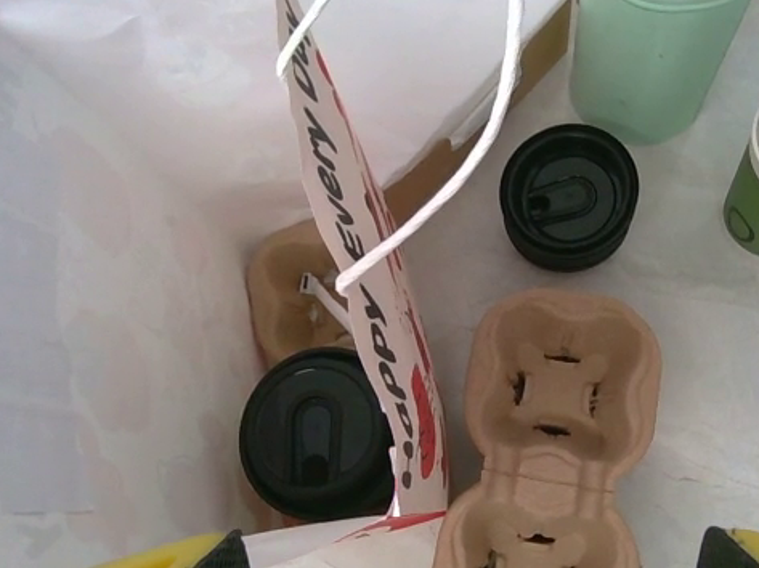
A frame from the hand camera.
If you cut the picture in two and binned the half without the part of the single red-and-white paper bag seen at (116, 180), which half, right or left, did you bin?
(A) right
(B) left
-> (A) right
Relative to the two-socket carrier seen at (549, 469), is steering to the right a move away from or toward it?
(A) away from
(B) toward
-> (B) toward
